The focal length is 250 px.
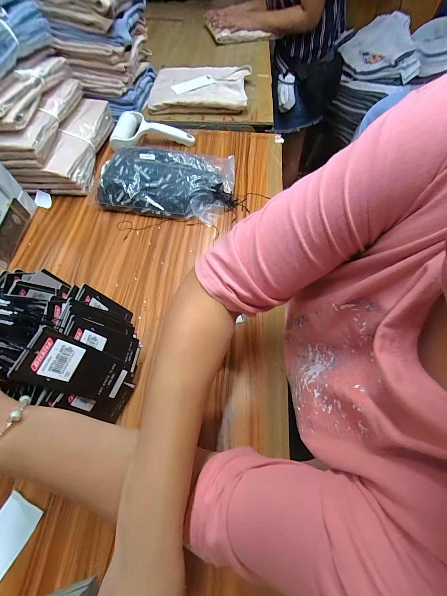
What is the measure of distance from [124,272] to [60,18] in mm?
538

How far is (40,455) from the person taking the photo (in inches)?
7.44

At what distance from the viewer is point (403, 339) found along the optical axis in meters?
0.174

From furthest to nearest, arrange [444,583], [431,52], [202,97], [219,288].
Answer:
[431,52] > [202,97] > [219,288] > [444,583]

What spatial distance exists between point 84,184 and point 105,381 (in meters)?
0.437

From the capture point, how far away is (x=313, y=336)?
0.945 ft

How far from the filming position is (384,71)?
1.201 m

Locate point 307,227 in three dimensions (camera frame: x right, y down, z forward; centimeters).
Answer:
(6.6, -5.5, 19.7)

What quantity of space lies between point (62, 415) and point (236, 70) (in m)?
0.940

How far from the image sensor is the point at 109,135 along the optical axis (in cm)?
60.2

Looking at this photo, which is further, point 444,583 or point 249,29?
point 249,29

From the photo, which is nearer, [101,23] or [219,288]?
[219,288]

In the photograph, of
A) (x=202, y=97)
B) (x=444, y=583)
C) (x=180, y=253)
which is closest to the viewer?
(x=444, y=583)

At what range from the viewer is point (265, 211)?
0.730 ft

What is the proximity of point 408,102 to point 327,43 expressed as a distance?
1.164 meters

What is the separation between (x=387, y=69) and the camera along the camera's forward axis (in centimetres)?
119.6

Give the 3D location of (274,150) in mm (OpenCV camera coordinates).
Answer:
(127, -371, 628)

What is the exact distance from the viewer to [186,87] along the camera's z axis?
68.5 cm

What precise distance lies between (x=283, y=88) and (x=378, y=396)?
1.237 metres

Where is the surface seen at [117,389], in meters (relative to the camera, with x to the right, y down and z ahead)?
(-0.131, 0.113, 0.308)

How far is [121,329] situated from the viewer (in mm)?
328

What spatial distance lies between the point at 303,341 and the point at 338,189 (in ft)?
0.628

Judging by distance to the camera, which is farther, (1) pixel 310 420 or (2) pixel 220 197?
(2) pixel 220 197
